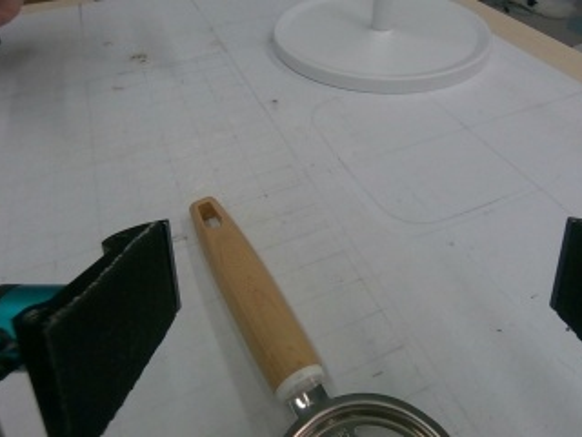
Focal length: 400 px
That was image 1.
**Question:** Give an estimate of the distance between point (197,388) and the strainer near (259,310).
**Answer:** about 40 mm

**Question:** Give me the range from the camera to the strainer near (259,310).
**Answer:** about 168 mm

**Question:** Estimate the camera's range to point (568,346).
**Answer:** about 163 mm

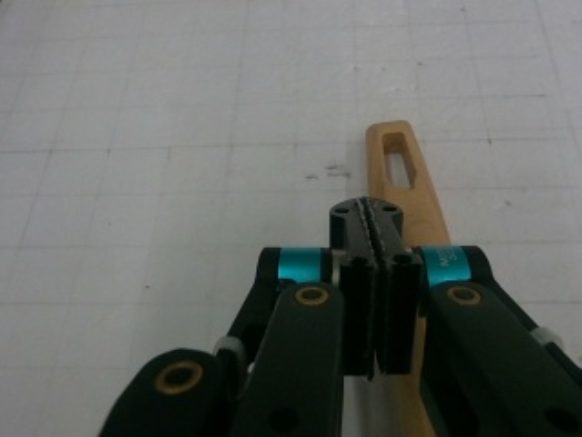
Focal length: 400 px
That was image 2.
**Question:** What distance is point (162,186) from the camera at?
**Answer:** about 145 mm

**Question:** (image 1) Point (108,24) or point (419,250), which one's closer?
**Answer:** point (419,250)

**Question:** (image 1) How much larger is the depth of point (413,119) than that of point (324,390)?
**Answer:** about 138 mm

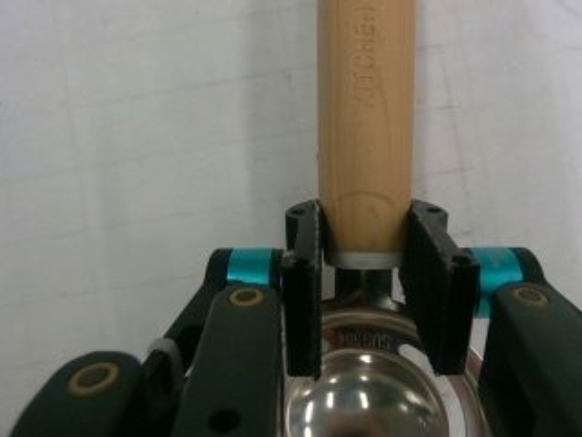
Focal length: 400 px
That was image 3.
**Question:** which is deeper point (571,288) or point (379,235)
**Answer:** point (571,288)

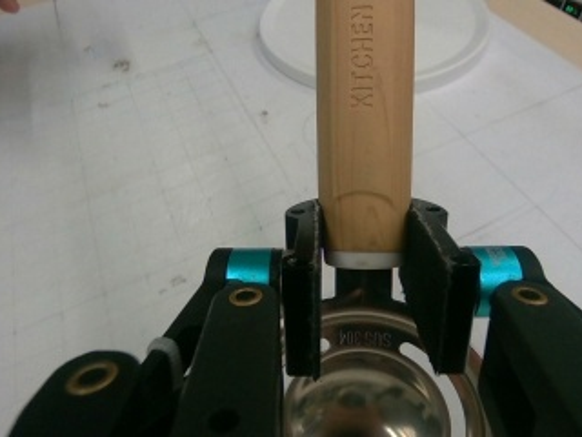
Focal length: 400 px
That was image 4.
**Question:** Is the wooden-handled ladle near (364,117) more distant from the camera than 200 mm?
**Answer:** no

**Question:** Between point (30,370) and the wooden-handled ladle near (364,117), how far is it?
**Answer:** about 218 mm

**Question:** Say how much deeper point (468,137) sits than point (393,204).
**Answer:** about 190 mm

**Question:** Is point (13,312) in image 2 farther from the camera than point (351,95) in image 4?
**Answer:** yes

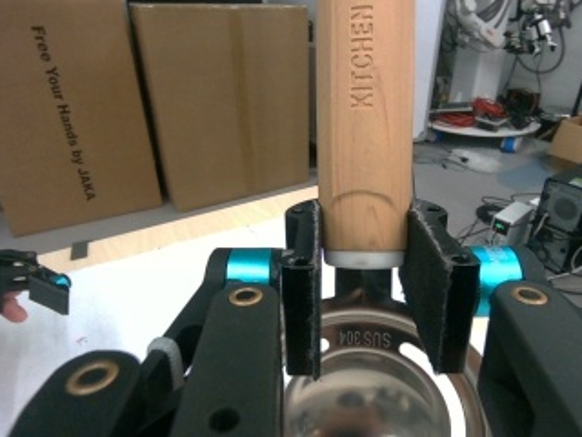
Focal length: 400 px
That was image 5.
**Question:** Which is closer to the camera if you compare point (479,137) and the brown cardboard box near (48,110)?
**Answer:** the brown cardboard box near (48,110)

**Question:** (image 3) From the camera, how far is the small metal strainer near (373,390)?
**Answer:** about 74 mm

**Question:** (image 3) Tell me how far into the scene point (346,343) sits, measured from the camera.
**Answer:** about 76 mm

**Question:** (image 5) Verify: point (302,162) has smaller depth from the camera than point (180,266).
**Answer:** no

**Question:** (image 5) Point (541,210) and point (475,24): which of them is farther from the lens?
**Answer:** point (475,24)

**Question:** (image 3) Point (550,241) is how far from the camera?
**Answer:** about 111 mm

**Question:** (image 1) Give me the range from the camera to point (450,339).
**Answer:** about 170 mm

